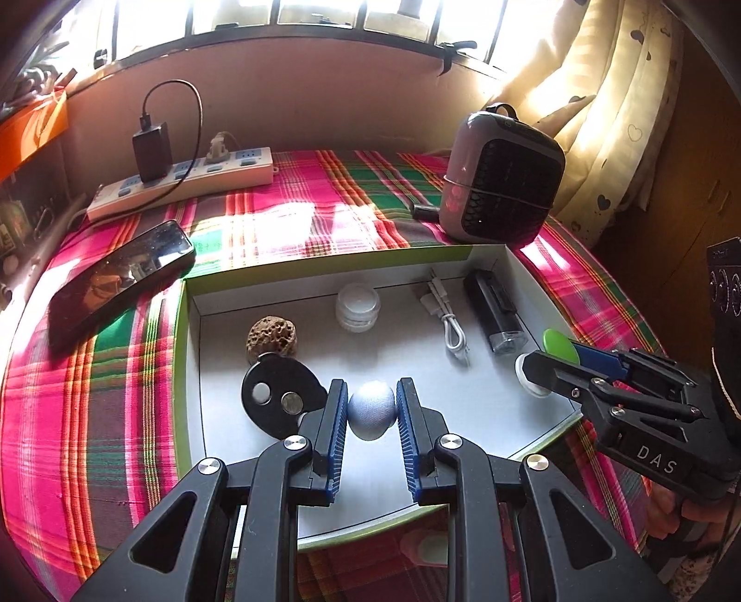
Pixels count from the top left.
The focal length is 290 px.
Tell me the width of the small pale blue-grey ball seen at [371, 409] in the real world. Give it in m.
Around 0.023 metres across.
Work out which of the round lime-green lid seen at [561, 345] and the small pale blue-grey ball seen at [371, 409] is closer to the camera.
That would be the small pale blue-grey ball.
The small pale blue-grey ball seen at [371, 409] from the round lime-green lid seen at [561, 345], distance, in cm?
About 11.9 centimetres.
